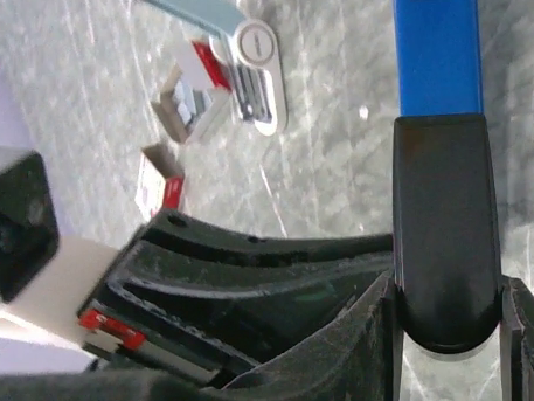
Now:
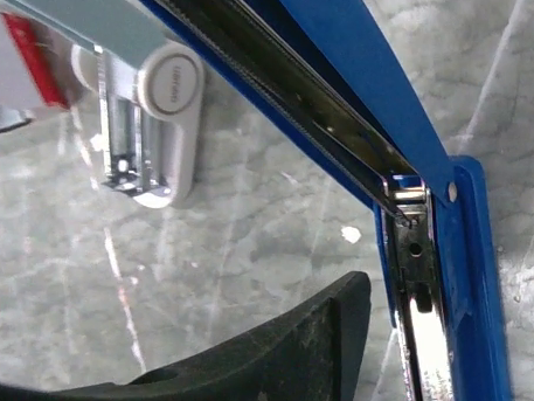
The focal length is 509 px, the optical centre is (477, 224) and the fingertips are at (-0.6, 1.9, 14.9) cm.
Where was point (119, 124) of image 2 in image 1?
[240, 81]
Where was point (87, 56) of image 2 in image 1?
[217, 42]
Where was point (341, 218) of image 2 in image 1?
[356, 103]
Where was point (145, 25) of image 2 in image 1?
[231, 9]
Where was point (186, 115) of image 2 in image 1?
[270, 65]
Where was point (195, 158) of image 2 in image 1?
[284, 95]
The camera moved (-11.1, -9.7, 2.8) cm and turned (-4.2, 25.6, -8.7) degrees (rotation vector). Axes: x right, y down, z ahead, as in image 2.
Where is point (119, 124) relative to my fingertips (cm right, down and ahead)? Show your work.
In image 1: (240, 81)
Lens distortion: small
With the camera's turn undone = (240, 81) rotated by (4.2, -25.6, 8.7) degrees = (-112, -103)
Shift in x = -112 - 119 = -231 px
Pixels from centre = -112 - 477 = -589 px
Depth = (focal length · move right - pixels from centre · move ahead) / shift = (509 · (-11.1) - (-589) · 2.8) / (-231) = (-5649.9 - (-1649.2)) / (-231) = -4000.7 / (-231) = 17.3 cm
Right of the camera = (x - centre x) · depth / focal length = (119 - 477) · 17.3 / 509 = -12.2 cm
Down from the camera = (y - centre y) · depth / focal length = (124 - 224) · 17.3 / 509 = -3.4 cm
Offset = (right, down, depth) - fingertips = (-12.2, -3.4, 17.3) - (-0.6, 1.9, 14.9) = (-11.6, -5.3, 2.4) cm
Between the fingers? no
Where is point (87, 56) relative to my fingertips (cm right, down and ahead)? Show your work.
In image 1: (217, 42)
Lens distortion: small
With the camera's turn undone = (217, 42) rotated by (4.2, -25.6, 8.7) degrees = (-153, -177)
Shift in x = -153 - 87 = -240 px
Pixels from centre = -153 - 477 = -630 px
Depth = (focal length · move right - pixels from centre · move ahead) / shift = (509 · (-11.1) - (-630) · 2.8) / (-240) = (-5649.9 - (-1764)) / (-240) = -3885.9 / (-240) = 16.2 cm
Right of the camera ≈ -12.6 cm
Down from the camera ≈ -5.4 cm
Offset = (right, down, depth) - fingertips = (-12.6, -5.4, 16.2) - (-0.6, 1.9, 14.9) = (-12.0, -7.3, 1.3) cm
Between the fingers? no
